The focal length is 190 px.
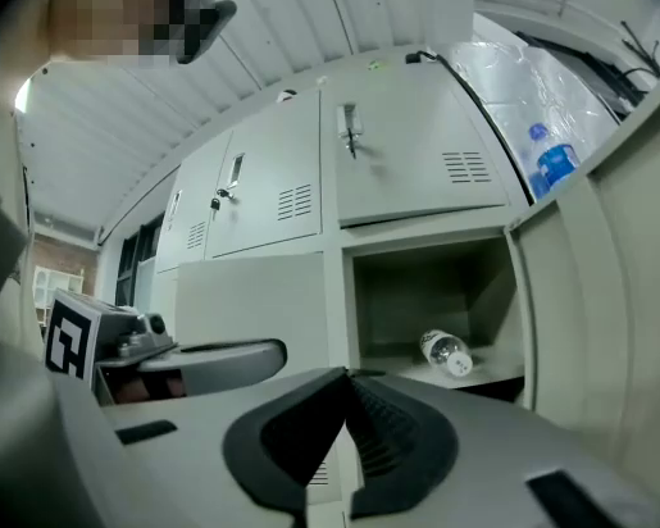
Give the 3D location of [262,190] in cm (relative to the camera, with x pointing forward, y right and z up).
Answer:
(37.8, -14.0, 15.1)

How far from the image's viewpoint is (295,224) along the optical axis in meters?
0.326

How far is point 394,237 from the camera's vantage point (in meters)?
0.260

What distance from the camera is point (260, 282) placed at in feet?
0.936

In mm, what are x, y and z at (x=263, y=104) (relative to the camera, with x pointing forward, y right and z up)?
(1165, -500, 1161)

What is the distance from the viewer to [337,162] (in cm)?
29.4

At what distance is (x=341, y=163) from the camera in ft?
0.956

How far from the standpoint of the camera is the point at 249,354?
0.127 m

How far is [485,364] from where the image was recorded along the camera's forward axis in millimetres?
255

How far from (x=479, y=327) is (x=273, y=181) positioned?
627 millimetres

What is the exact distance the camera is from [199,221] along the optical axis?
44.3cm

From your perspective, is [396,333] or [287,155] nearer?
[287,155]

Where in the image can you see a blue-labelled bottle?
(552, 163)

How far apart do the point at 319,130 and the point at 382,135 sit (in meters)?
0.151

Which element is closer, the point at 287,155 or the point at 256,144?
the point at 287,155

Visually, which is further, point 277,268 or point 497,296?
point 497,296

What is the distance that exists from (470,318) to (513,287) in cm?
28.5

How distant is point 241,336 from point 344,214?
0.232 m
